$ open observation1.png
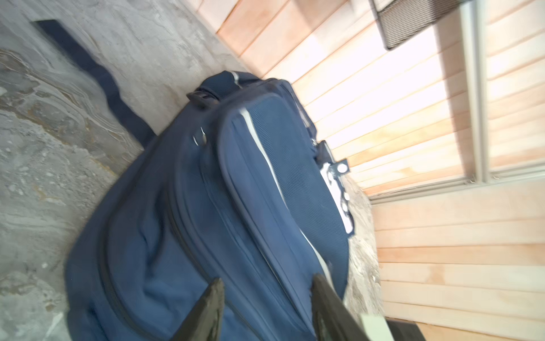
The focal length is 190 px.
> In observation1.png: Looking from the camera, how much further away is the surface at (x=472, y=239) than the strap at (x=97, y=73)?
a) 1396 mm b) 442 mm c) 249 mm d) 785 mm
b
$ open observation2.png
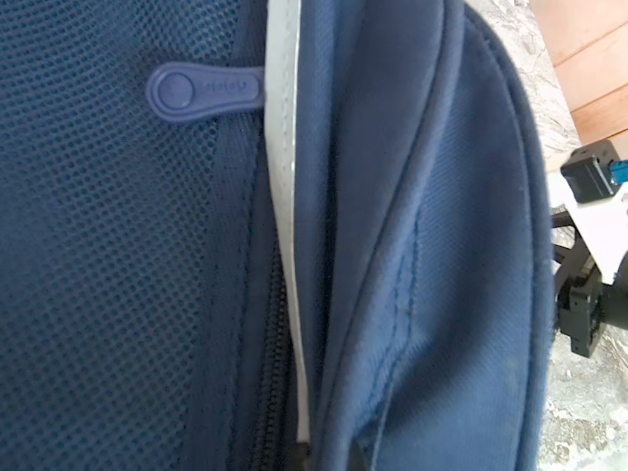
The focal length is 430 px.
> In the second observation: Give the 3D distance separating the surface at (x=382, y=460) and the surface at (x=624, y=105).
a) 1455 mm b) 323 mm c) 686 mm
c
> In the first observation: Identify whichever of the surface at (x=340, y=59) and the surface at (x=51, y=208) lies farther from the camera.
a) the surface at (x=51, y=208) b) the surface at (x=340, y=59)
b
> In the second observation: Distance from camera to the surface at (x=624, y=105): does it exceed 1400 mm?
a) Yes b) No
b
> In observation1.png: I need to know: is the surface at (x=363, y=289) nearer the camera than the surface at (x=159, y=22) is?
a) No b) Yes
a
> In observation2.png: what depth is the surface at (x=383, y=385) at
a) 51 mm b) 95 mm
b
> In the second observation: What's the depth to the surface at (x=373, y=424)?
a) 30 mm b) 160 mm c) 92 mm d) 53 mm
c
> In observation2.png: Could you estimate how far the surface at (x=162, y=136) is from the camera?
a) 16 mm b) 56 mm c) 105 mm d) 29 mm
c
